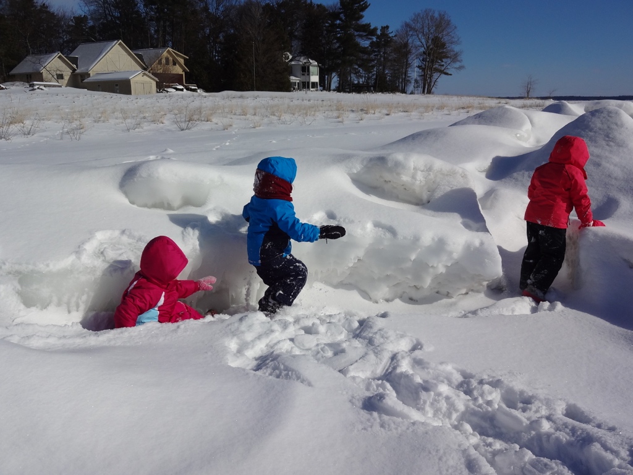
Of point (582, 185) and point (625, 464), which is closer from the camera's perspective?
point (625, 464)

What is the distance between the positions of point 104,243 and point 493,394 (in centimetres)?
250

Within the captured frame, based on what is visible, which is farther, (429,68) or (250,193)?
(429,68)

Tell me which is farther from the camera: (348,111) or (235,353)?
(348,111)

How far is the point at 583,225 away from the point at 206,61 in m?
38.1

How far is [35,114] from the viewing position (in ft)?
38.6

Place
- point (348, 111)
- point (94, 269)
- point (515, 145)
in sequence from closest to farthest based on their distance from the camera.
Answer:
point (94, 269)
point (515, 145)
point (348, 111)

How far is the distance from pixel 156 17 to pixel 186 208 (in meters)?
43.8

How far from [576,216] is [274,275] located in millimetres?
2776

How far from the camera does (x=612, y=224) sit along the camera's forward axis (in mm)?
3566

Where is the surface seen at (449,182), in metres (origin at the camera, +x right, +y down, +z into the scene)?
(1.18, -0.49, 3.84)

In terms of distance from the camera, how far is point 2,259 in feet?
8.48

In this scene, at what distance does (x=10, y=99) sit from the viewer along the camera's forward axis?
1752 cm

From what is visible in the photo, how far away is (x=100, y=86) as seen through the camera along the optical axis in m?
33.4

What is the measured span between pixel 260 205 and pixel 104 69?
38.5 metres

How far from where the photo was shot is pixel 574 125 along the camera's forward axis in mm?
4656

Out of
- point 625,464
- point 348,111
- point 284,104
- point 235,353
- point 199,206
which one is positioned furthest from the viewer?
point 284,104

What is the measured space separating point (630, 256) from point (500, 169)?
6.46 ft

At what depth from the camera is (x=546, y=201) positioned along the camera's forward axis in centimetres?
329

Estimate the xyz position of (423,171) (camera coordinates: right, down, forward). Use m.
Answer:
(0.95, -0.58, 3.82)

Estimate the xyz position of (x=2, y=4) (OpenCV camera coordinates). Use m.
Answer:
(-26.57, -19.72, 36.38)

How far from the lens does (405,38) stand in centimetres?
4278

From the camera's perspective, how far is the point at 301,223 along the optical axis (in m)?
2.77
